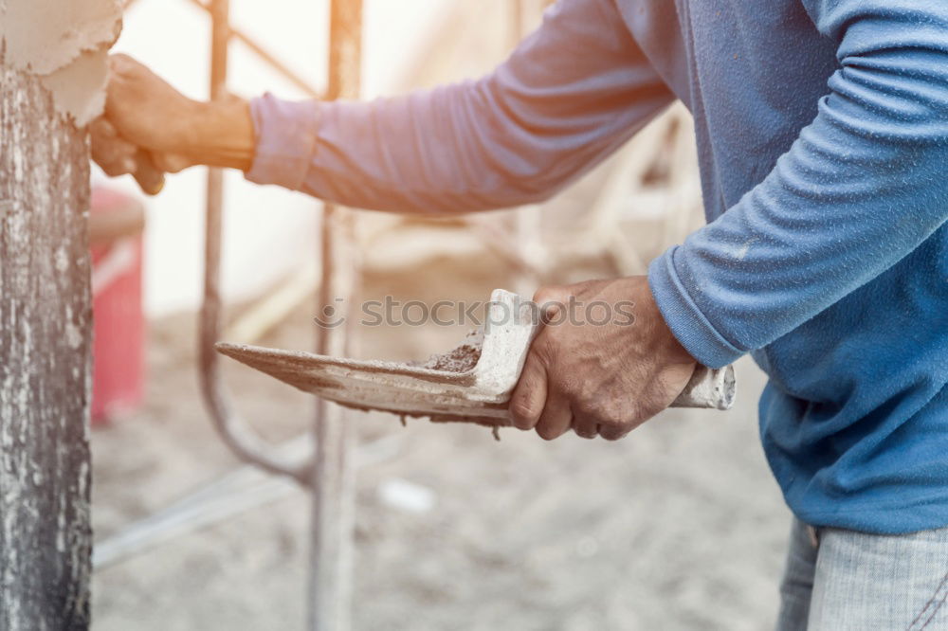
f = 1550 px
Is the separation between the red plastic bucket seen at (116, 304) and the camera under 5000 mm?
yes
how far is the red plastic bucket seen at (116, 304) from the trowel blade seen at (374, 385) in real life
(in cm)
134.8 cm
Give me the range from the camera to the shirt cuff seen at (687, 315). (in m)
It's roughly 1.042 m from the lens.
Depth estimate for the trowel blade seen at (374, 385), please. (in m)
The trowel blade seen at (374, 385) sits about 1.103 m away.
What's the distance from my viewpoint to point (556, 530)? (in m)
2.169 m or so.
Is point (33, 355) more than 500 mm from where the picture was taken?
yes
